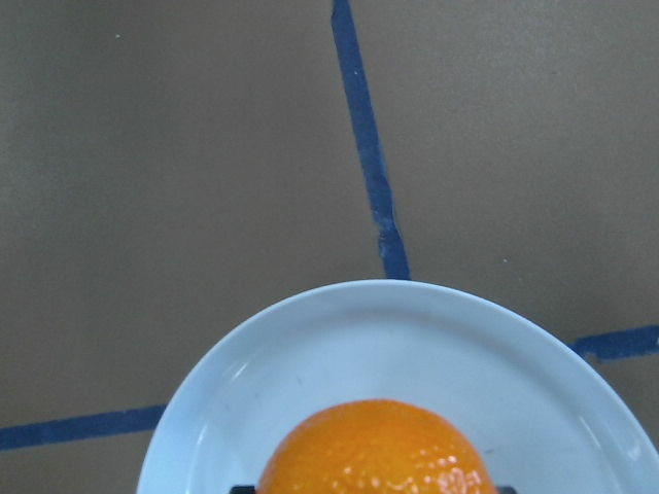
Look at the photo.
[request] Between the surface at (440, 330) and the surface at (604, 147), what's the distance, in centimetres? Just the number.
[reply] 9.5
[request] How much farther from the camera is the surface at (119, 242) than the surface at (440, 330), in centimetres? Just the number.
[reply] 4.3
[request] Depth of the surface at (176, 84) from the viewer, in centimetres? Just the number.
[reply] 22.7
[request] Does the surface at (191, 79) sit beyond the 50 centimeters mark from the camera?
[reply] no
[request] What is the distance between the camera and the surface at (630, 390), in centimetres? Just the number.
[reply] 16.8
